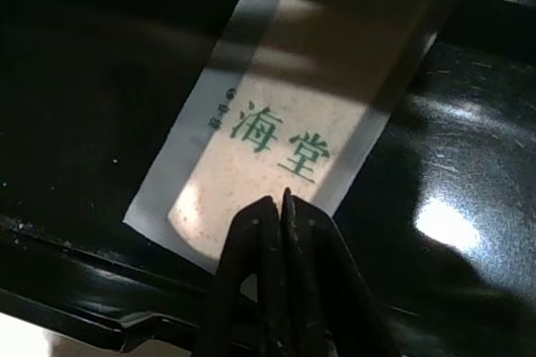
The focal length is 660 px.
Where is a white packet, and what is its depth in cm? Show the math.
Position in the image: (290, 102)
Edges: (207, 65), (368, 150)
Size in pixels = sqrt((368 - 207)**2 + (150 - 65)**2) = 182 px
Actual size ~ 3.6 cm
Distance = focal length * actual size / size in pixels = 660 * 3.6 / 182 = 13.1 cm
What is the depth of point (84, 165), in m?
0.15
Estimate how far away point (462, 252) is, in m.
0.15
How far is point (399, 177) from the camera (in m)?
0.14
